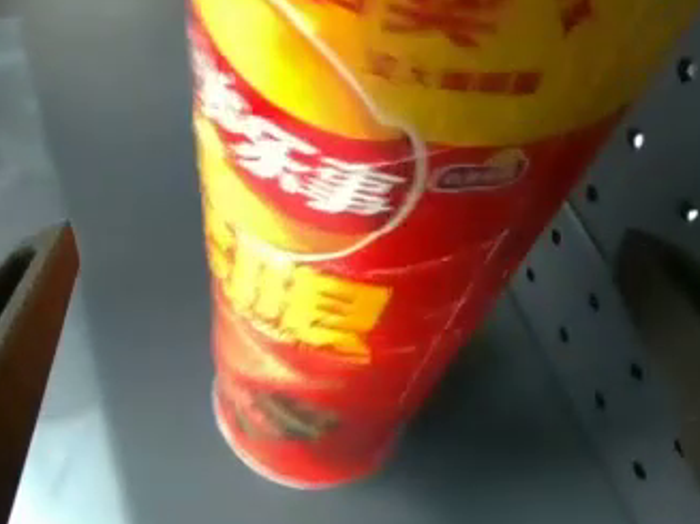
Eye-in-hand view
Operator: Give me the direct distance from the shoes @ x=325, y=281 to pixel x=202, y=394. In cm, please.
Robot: I don't see any shoes in this image.
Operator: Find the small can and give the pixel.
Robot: x=367, y=206
